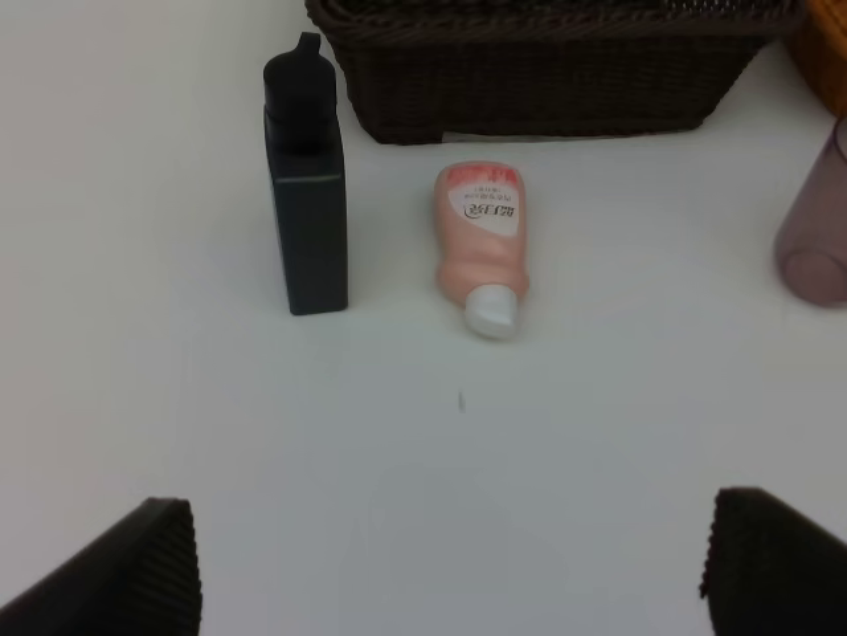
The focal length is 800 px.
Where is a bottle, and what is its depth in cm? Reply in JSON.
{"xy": [301, 119], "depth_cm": 36.0}
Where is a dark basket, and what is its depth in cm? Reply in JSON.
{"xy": [433, 66], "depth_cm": 47.1}
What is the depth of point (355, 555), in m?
0.371
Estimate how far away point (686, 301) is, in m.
0.472
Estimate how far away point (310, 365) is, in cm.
42.9
